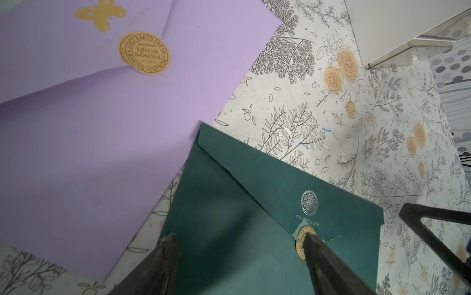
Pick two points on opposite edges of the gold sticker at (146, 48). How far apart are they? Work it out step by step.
Actual span ≈ 2.5 cm
Edges: (134, 68), (155, 36)
Span in the image = sqrt((155 - 134)^2 + (68 - 36)^2) = 38 px
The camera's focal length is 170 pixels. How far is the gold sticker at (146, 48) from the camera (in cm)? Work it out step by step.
Depth = focal length * actual span / span in the image = 170 * 2.5 / 38 = 11.2 cm
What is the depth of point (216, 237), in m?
0.106
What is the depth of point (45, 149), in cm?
7.9
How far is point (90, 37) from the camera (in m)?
0.091
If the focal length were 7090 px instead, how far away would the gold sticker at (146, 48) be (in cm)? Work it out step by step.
Depth = focal length * actual span / span in the image = 7090 * 2.5 / 38 = 466.4 cm
